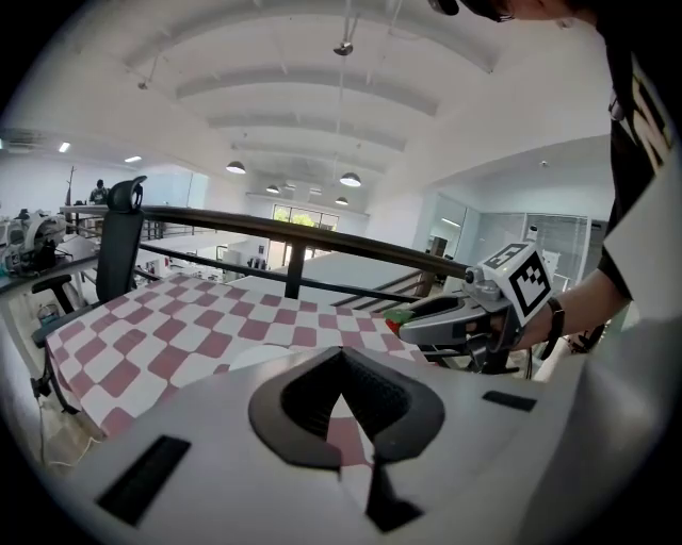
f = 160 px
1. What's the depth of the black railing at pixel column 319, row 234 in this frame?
2.0 ft
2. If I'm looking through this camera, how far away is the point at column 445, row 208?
10.2 ft
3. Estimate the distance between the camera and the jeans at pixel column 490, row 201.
jeans not found
